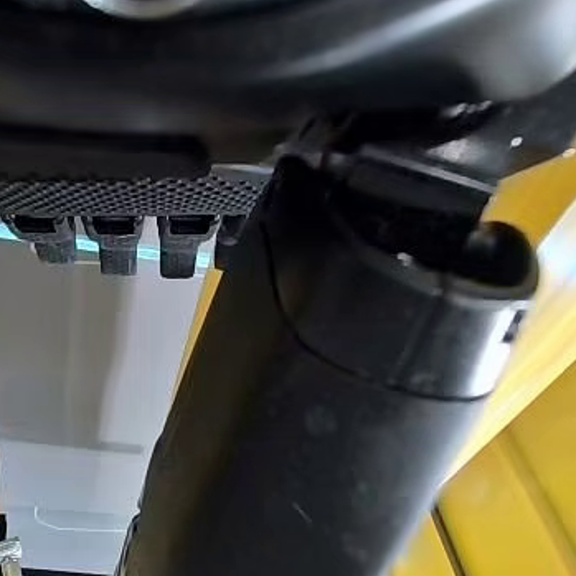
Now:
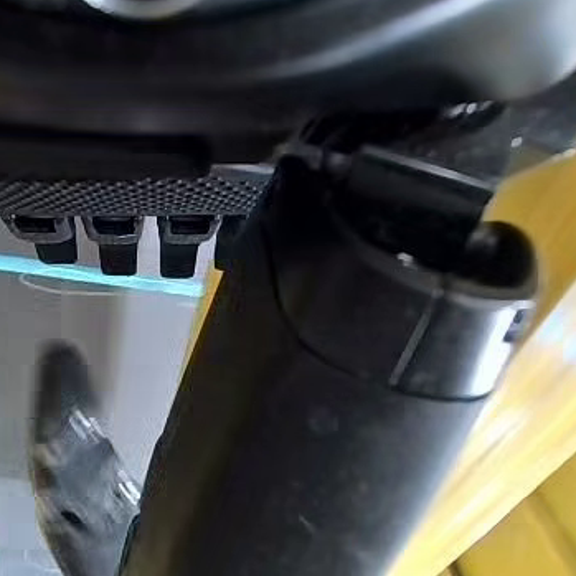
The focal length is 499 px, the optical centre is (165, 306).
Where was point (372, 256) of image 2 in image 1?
on the gripper
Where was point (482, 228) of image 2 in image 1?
on the gripper
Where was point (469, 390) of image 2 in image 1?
on the gripper
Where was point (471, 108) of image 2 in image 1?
on the gripper
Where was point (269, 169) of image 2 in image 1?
on the gripper
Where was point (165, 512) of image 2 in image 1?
on the gripper
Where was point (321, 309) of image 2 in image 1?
on the gripper
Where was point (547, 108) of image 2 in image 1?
on the gripper
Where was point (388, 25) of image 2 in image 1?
on the gripper
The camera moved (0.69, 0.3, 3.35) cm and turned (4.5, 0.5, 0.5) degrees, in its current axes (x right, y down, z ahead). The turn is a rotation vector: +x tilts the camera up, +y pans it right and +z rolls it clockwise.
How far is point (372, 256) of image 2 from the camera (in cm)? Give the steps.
Match in image 1: it moves with the camera, so can't triangulate
Depth ≈ 6.2 cm
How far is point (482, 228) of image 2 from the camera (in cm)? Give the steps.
Match in image 1: it moves with the camera, so can't triangulate
Depth ≈ 6.2 cm
